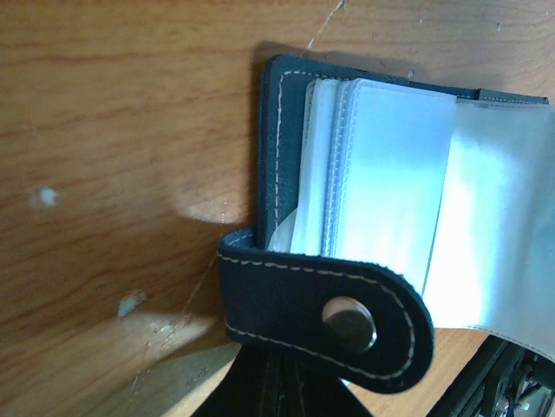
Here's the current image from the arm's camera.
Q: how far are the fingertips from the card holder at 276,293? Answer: Approximately 35 mm.
